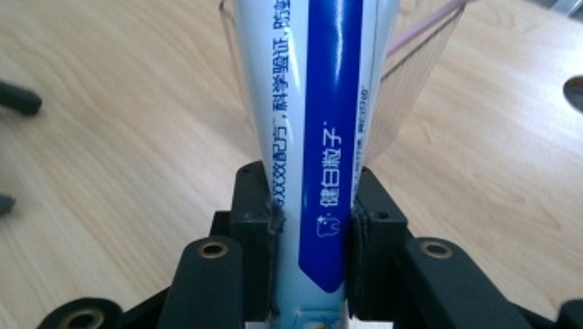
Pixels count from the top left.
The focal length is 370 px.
- greater camera distance (pixel (21, 184), pixel (356, 287)): pixel (21, 184)
- Euclidean distance pixel (21, 184) to pixel (380, 239) (centimeters): 30
- dist pixel (144, 143) to pixel (512, 258) (centimeters): 28
- pixel (282, 33) to pixel (339, 161) dist (centimeters): 3
- pixel (144, 143) camera distance (centimeters): 29
- pixel (339, 161) depth (centimeters): 8
- camera range to pixel (282, 33) (centimeters): 7
- measured depth of pixel (380, 239) (centimeters): 8
